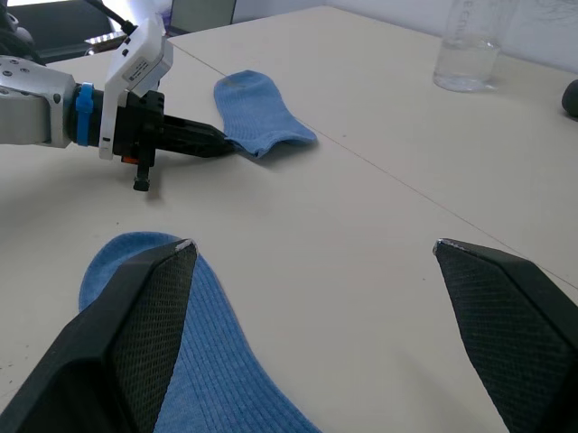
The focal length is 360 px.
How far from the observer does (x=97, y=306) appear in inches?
2.48

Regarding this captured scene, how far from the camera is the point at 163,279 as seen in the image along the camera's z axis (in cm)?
7.7

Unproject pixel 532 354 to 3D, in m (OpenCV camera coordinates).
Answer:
(0.045, 0.025, 0.063)

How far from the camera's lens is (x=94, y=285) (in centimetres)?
22.4

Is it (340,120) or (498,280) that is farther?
(340,120)

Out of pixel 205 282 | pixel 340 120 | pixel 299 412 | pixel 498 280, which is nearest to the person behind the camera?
pixel 498 280

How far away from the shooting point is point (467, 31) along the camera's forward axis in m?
0.424

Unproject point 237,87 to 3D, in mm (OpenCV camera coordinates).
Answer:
(-65, -163, 451)

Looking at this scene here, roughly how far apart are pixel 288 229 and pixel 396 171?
12.4cm

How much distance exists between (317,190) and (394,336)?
0.140 metres

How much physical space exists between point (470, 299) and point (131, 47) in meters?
0.280

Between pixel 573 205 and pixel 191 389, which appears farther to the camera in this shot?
pixel 573 205

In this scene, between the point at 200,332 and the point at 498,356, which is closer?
the point at 498,356

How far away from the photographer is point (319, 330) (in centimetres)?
20.6

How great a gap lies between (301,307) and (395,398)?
2.87 inches

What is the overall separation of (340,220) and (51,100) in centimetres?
24.2

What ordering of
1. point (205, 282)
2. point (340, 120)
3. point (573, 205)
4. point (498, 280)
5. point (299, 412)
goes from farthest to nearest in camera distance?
point (340, 120) > point (573, 205) > point (205, 282) > point (299, 412) > point (498, 280)

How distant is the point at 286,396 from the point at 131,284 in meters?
0.138

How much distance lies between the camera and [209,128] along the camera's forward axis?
33.3 centimetres

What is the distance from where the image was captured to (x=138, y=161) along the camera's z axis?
0.295 m

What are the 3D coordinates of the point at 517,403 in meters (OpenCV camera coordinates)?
(0.045, 0.037, 0.068)

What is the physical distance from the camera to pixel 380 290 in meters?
0.224

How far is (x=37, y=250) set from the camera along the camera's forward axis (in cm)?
25.4
